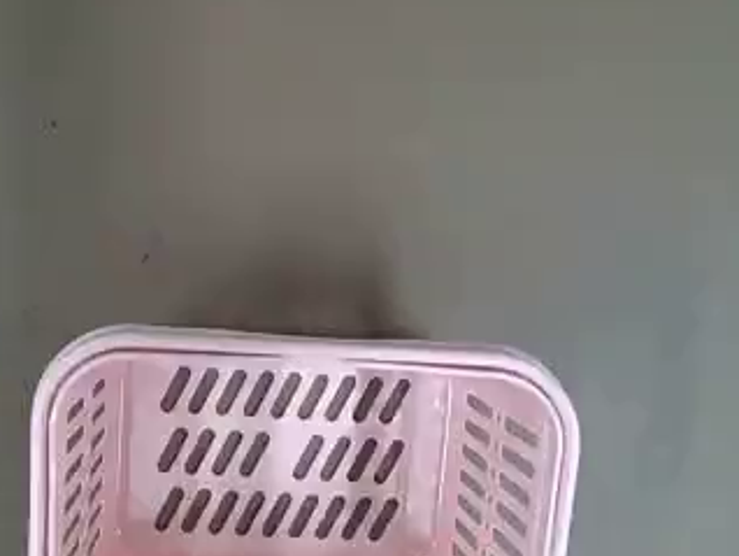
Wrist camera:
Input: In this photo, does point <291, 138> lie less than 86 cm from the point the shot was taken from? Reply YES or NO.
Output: YES
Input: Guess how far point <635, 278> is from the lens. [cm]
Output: 62.5
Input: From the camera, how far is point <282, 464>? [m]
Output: 0.599
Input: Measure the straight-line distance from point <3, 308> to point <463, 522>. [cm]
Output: 33.0
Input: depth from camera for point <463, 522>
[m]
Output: 0.587
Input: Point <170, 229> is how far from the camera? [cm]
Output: 57.3
